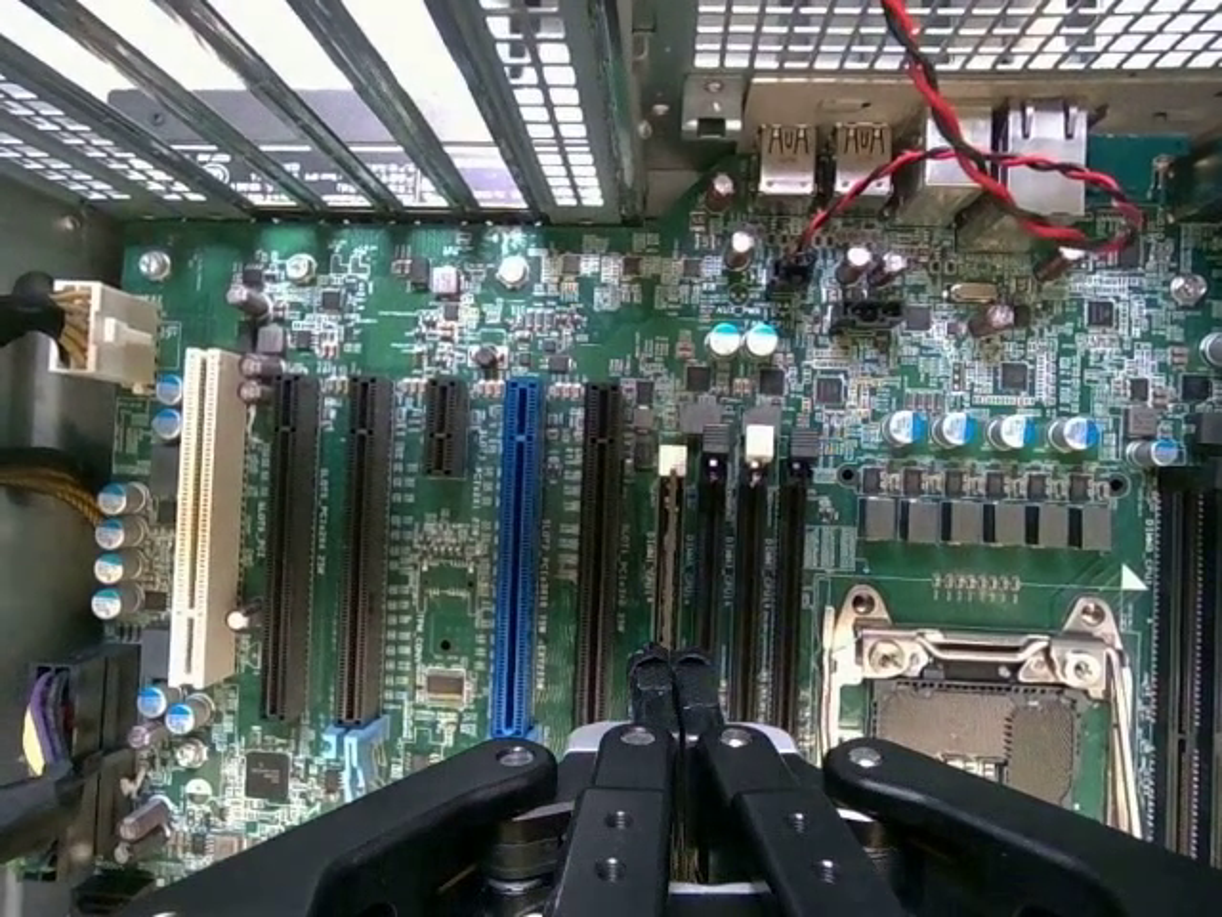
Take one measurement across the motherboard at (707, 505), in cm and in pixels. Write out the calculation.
Real size ≈ 26.2 cm
Edge pixels: (148, 530), (1155, 485)
Apparent size = sqrt((1155 - 148)^2 + (530 - 485)^2) = 1008 px
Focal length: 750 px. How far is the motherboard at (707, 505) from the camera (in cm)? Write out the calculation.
Depth = focal length * real size / apparent size = 750 * 26.2 / 1008 = 19.5 cm
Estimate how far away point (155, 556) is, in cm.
20.2
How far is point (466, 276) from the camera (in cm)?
20.0
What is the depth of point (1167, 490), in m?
0.18
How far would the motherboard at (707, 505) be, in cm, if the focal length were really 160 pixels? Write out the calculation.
Depth = focal length * real size / apparent size = 160 * 26.2 / 1008 = 4.2 cm
